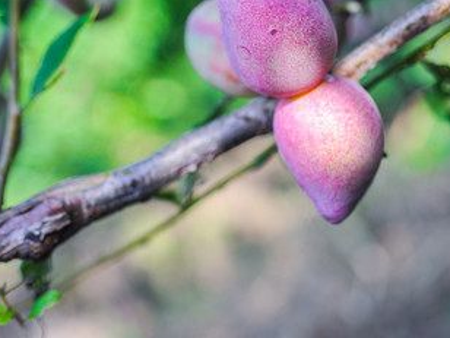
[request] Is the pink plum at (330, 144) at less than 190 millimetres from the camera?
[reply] no
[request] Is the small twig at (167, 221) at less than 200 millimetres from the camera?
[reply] no
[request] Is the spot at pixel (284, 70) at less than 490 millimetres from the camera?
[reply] yes
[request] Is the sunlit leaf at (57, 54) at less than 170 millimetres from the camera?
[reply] no
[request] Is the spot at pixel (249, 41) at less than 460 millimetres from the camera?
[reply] yes
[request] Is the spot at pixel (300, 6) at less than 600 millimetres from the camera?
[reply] yes
